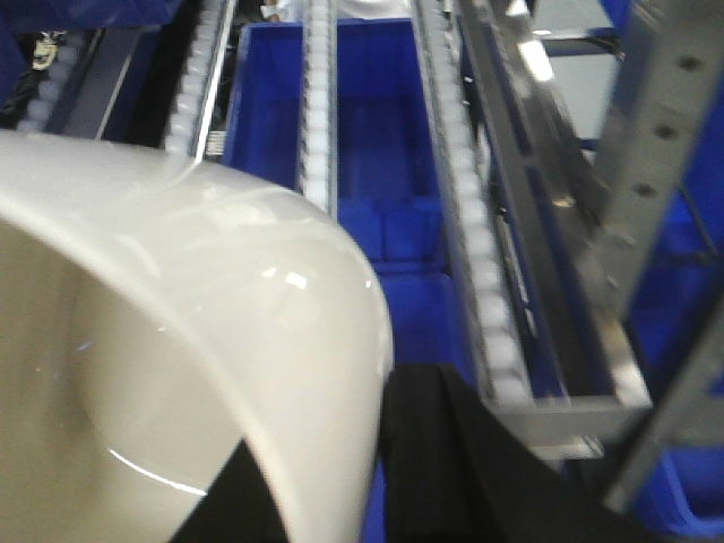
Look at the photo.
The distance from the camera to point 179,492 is 16 centimeters.
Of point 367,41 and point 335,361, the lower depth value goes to point 335,361.
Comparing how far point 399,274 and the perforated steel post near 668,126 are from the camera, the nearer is the perforated steel post near 668,126.
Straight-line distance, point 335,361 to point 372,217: 76 centimeters.
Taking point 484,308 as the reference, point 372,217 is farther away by 40 centimeters.
